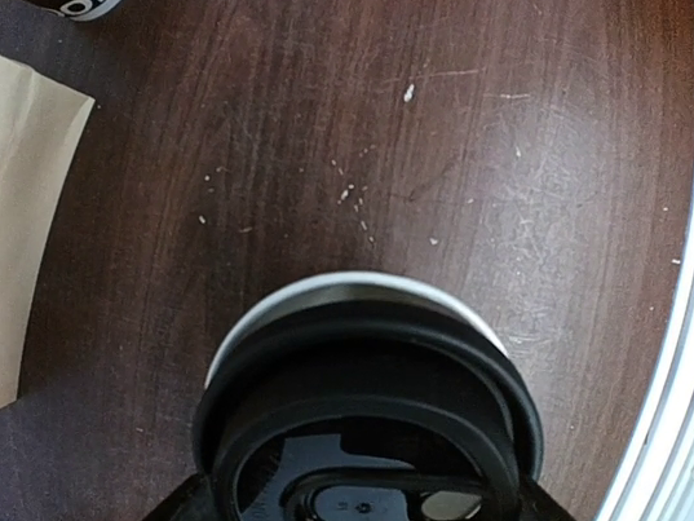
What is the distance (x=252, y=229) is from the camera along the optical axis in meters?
0.217

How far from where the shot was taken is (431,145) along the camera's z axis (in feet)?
0.691

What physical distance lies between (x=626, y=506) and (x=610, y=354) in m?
0.118

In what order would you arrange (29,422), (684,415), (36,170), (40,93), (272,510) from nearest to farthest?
(272,510) → (40,93) → (36,170) → (684,415) → (29,422)

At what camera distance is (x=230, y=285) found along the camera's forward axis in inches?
8.65

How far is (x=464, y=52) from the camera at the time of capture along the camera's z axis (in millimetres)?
206

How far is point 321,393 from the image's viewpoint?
0.076 metres

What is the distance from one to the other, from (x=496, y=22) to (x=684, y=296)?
19.5 cm

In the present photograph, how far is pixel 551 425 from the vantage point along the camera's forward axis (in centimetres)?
21.8

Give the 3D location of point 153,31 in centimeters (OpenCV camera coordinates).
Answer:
(-11.2, -13.3, 21.2)

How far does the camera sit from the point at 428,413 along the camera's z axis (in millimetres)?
73

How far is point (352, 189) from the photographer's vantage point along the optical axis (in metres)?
0.214

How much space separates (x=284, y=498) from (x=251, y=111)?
0.186 metres

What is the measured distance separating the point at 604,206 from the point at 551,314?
0.067m

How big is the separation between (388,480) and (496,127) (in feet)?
0.606

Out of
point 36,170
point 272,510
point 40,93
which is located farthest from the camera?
point 36,170

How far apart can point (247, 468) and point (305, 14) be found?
0.709ft

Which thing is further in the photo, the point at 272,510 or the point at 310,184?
the point at 310,184

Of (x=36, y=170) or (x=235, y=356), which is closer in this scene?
(x=235, y=356)

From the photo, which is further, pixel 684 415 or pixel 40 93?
pixel 684 415

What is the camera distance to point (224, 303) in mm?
221

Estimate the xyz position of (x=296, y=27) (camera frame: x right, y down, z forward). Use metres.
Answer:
(-0.027, -0.124, 0.209)

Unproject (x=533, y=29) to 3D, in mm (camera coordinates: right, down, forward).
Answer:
(102, -129, 203)
